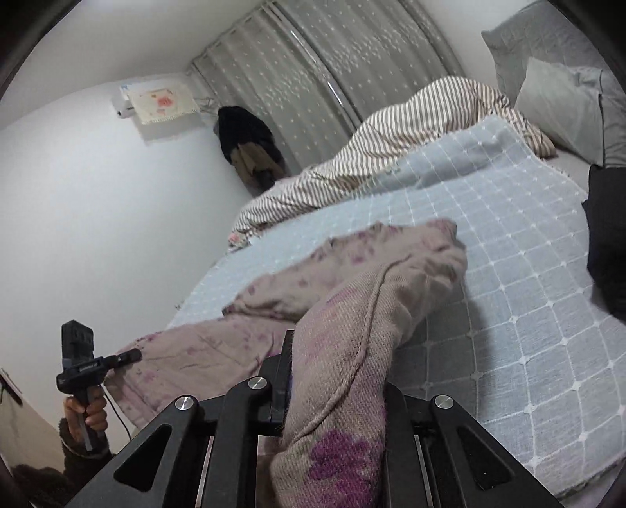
From where the picture was taken, pixel (158, 236) is about 1.6 m away.
The photo places pixel (186, 181) at a depth of 1.9 m.
Checking pixel (271, 128) against pixel (468, 100), the farther from the camera turns out to be pixel (271, 128).
Along the camera's viewing axis, pixel (213, 232) is 2.1 m out.
Looking at pixel (172, 263) and pixel (287, 151), the camera sits closer to pixel (172, 263).
